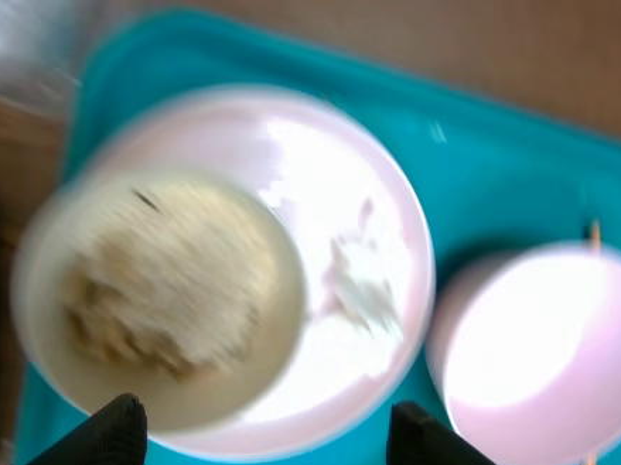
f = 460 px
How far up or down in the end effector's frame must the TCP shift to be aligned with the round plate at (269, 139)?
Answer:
It's 0.026 meters up in the gripper's frame.
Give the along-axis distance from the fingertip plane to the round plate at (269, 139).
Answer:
0.148 meters more.
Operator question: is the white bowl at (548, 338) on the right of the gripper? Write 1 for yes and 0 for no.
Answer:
1
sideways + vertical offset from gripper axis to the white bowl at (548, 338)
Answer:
Go 0.168 meters right and 0.093 meters down.
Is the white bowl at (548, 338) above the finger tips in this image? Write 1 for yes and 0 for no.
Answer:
1.
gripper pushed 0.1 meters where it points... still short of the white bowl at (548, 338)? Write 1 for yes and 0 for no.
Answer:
1
